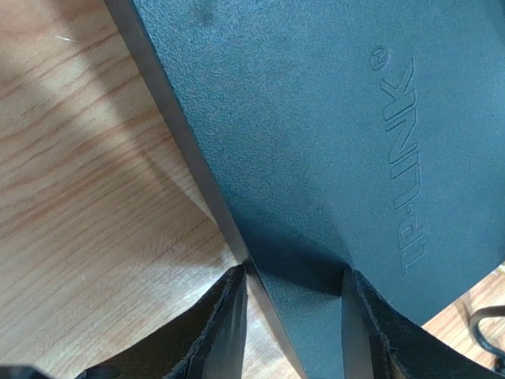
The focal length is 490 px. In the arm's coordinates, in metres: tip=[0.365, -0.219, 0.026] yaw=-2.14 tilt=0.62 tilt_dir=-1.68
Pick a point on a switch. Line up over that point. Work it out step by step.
Switch: pixel (339, 99)
Going straight down, the gripper lands at: (293, 281)
Error right in the image ~ 0.005 m
Error up in the image ~ 0.060 m
Image right, in the arm's axes = (cos(yaw), sin(yaw)) = (cos(-2.14), sin(-2.14)) = (-0.539, -0.842)
Image up, in the arm's axes = (-sin(yaw), cos(yaw)) = (0.842, -0.539)
Move = error right * image right + error up * image up = 0.005 * (-0.539, -0.842) + 0.060 * (0.842, -0.539) = (0.048, -0.037) m
Goal = tip + move = (0.365, -0.219) + (0.048, -0.037) = (0.413, -0.256) m
Distance to move = sqrt(0.048**2 + (-0.037)**2) = 0.061 m
Already lined up (within 0.02 m)? 0.061 >= 0.02, so no
